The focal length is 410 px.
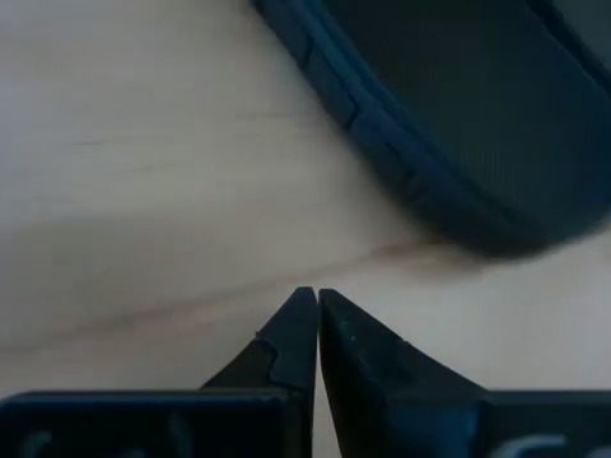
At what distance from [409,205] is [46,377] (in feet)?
0.401

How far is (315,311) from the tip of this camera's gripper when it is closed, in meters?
0.021

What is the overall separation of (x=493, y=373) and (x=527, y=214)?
0.177 ft

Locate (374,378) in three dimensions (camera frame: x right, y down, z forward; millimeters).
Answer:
(10, 22, 62)

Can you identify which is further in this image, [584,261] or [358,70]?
[584,261]

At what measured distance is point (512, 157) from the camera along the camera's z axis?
5.22 inches

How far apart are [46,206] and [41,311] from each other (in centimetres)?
3.0

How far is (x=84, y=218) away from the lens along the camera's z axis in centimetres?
11.3

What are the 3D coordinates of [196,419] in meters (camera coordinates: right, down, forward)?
(-0.009, 0.016, 0.034)

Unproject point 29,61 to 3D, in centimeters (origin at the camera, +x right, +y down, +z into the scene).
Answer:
(-8.6, -5.2, 12.3)

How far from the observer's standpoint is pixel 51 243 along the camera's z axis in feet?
0.354

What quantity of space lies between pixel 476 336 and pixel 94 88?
15.0cm

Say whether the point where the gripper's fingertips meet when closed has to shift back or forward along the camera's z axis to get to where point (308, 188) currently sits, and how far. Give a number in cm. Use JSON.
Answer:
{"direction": "forward", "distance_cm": 3.0}

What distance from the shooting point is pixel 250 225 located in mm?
128

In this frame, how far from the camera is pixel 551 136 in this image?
142 mm

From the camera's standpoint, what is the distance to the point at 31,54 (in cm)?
12.4

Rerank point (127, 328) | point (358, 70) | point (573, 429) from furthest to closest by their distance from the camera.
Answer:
1. point (358, 70)
2. point (127, 328)
3. point (573, 429)

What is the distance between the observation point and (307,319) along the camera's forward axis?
84mm

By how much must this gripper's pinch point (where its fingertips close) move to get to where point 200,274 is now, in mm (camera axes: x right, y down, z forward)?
(-34, -7, 9)

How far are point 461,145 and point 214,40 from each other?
9.4cm

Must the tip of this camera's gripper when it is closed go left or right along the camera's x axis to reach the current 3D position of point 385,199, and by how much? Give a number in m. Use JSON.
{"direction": "right", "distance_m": 0.025}

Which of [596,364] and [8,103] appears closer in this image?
[8,103]

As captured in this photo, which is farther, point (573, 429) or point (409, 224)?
point (409, 224)

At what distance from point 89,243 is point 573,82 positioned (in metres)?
0.174

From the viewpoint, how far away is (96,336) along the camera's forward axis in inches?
3.99

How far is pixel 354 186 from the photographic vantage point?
5.73 inches

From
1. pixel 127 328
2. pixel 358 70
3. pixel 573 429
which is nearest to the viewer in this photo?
pixel 573 429
